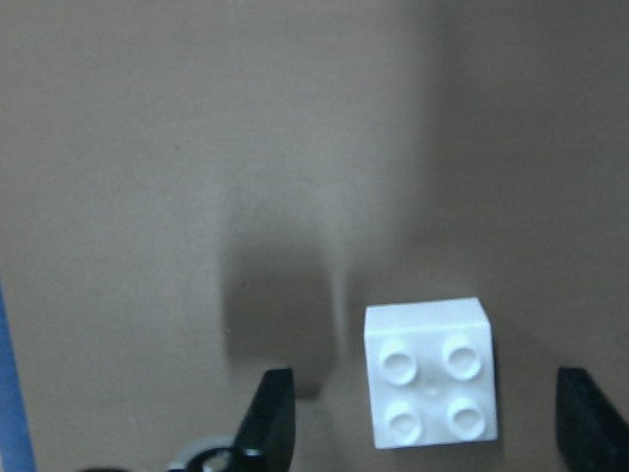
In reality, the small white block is 0.03 metres wide.
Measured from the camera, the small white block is 0.14 metres away.
